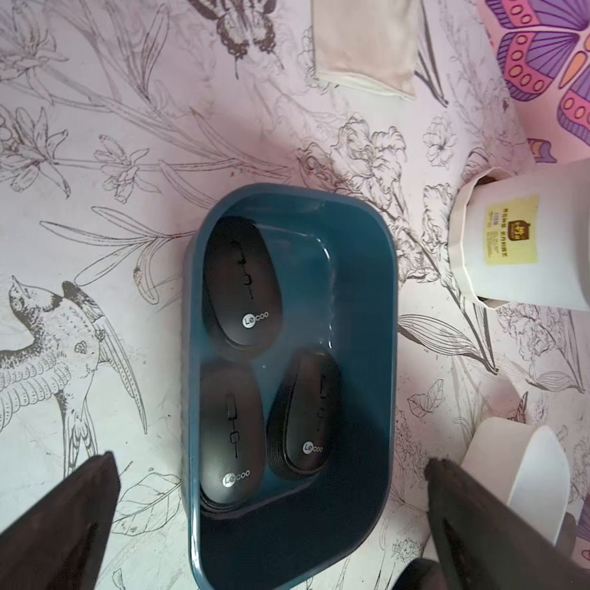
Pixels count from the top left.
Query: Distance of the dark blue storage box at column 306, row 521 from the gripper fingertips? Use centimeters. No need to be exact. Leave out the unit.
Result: 22
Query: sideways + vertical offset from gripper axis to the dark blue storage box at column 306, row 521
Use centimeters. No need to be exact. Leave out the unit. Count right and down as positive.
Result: (3, 19)
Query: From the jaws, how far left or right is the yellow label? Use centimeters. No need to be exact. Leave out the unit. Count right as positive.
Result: 25
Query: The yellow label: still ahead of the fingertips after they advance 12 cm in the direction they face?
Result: yes
